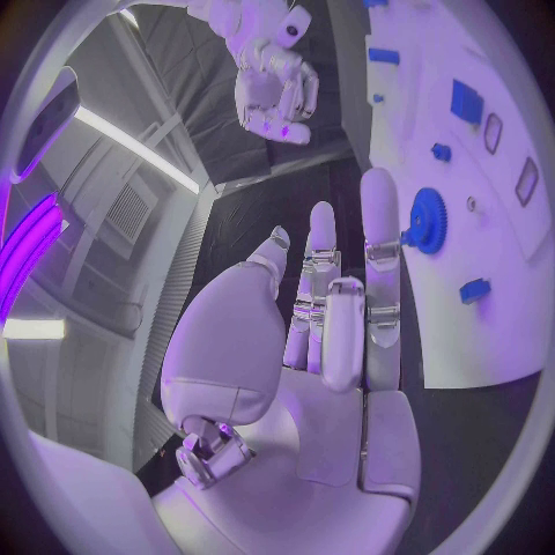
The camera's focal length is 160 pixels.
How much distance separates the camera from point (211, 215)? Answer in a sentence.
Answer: In this image, the depth of point (211, 215) is roughly 139.3 centimetres.
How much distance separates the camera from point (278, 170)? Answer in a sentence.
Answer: In this image, the depth of point (278, 170) is roughly 117.9 centimetres.
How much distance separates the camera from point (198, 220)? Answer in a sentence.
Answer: In this image, the depth of point (198, 220) is roughly 151.5 centimetres.
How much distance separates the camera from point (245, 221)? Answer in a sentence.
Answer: In this image, the depth of point (245, 221) is roughly 109.5 centimetres.
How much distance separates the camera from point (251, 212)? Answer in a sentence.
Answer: In this image, the depth of point (251, 212) is roughly 110.8 centimetres.
